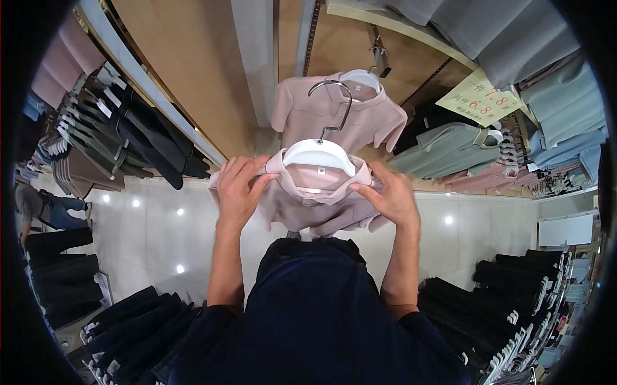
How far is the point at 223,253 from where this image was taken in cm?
33.4

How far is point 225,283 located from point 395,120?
69.8 centimetres

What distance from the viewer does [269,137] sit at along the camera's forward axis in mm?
1625

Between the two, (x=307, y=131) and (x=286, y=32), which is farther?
(x=307, y=131)

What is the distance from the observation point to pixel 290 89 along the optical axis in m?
0.56

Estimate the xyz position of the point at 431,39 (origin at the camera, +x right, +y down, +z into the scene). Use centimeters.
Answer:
(23.3, -29.5, 25.2)

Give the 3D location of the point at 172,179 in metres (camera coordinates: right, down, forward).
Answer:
(-0.523, -0.031, 0.587)

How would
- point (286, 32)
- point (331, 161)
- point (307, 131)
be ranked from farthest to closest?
point (307, 131) > point (286, 32) > point (331, 161)

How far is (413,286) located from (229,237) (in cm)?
39.3

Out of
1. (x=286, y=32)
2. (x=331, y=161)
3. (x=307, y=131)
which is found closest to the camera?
(x=331, y=161)

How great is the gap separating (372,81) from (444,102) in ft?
0.76

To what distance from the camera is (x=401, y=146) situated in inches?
48.29

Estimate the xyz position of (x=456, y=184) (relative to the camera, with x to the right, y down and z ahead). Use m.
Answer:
(1.346, -0.027, 1.510)

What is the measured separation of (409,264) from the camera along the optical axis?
342 millimetres

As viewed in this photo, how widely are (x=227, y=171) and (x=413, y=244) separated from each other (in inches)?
14.50

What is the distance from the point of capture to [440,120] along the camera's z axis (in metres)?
0.91

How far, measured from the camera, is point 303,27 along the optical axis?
0.54m

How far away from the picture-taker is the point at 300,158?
295mm

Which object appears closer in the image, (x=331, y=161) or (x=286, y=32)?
(x=331, y=161)

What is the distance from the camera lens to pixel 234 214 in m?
0.32

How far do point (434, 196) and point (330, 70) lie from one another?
167.2 cm

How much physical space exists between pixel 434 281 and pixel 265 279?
1876 millimetres
